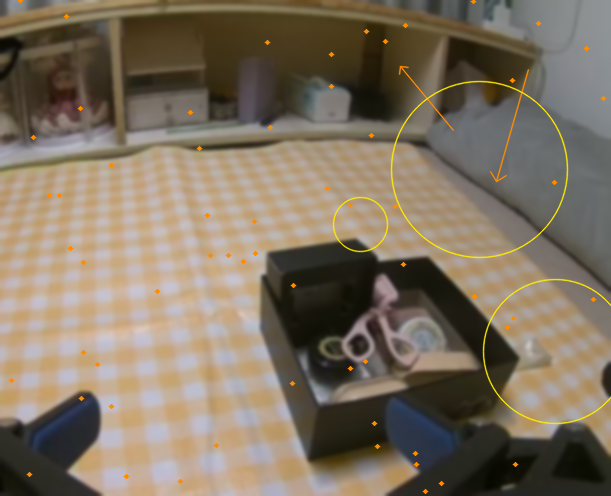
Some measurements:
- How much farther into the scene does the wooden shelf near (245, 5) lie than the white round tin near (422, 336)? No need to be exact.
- about 0.28 m
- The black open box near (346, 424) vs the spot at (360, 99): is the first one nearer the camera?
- yes
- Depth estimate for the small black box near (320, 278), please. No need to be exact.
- about 0.39 m
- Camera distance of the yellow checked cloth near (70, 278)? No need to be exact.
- about 0.46 m
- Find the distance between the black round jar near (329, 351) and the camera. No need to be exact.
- about 0.38 m
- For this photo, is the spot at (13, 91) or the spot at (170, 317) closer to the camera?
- the spot at (170, 317)
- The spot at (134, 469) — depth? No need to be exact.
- about 0.28 m
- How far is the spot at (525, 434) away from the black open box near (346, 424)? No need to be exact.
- about 0.19 m
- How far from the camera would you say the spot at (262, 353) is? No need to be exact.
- about 0.42 m
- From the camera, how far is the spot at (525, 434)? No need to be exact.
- about 0.34 m
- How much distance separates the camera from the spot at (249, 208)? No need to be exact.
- about 0.65 m
